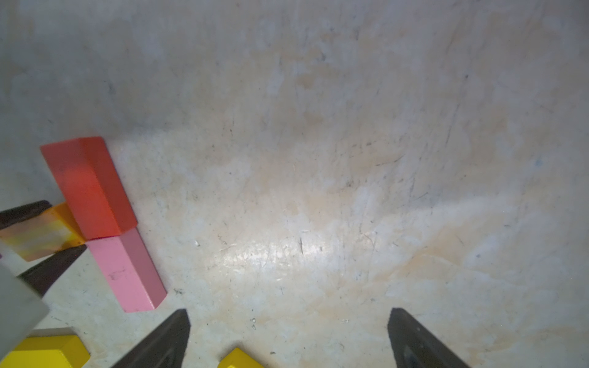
Q: Work out how far the gripper fingertips are from the yellow block at (54, 351). (in inches) Just the number.
A: 9.6
Q: State the lateral offset of the pale pink block at (121, 256) with respect to the gripper tips. (in inches)
A: left: 4.6
Q: Must the jaws be moved left so they line up with the red block at (78, 159)? Write 1 for yes and 0 for no.
A: 1
